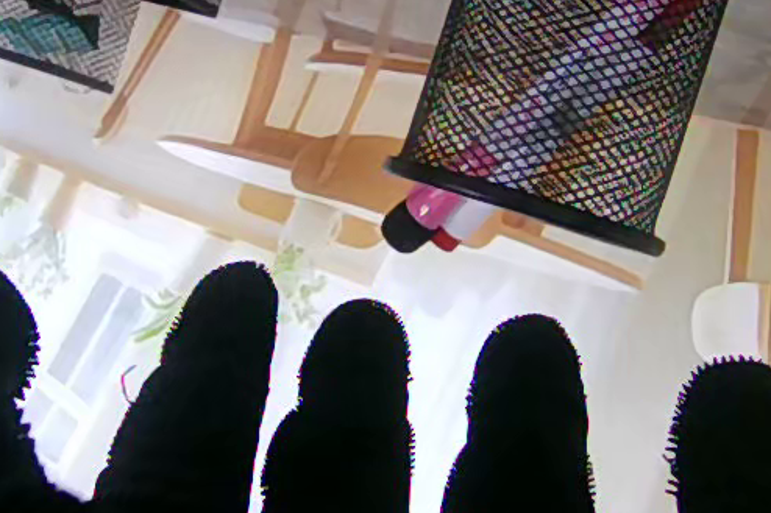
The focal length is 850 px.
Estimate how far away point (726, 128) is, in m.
0.51
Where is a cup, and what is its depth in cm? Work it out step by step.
Pixel: (575, 50)
Edges: (451, 1), (702, 79)
Span in pixels = √((702 − 451)² + (79 − 1)²) = 263 px
Physical span ≈ 7.9 cm
Depth = focal length × physical span ÷ span in pixels = 850 × 7.9 ÷ 263 = 25.5 cm
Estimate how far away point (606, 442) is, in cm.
47.7
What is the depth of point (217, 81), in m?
0.74
